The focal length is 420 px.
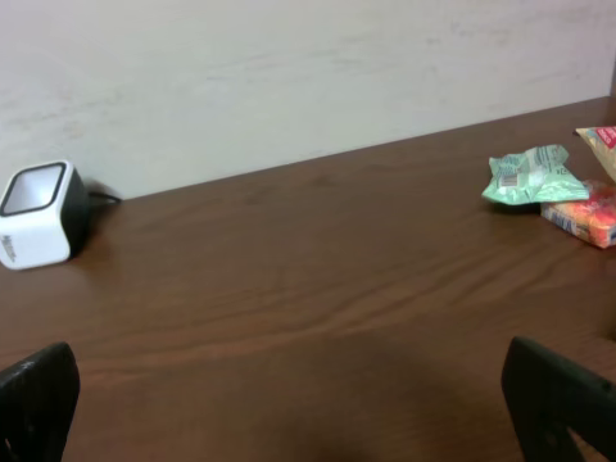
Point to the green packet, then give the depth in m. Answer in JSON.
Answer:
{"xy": [535, 175], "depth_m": 0.416}

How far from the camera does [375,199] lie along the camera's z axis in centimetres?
50.0

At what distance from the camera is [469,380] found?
0.278 meters

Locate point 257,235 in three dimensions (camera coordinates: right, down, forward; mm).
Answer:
(-58, 5, 471)

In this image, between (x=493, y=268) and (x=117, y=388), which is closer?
(x=117, y=388)

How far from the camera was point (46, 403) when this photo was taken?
0.077m

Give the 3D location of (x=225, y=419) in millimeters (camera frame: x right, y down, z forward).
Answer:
(-56, 127, 278)

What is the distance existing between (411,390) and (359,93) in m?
0.423

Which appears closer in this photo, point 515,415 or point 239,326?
point 515,415

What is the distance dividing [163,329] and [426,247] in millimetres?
256

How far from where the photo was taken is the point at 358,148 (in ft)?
2.041

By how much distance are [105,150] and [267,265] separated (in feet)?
1.027

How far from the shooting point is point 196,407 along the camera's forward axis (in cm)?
28.8

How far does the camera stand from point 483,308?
1.083ft

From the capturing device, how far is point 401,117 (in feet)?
2.011

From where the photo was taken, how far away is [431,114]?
0.622m

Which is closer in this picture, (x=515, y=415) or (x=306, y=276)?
(x=515, y=415)

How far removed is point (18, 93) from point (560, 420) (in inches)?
25.13
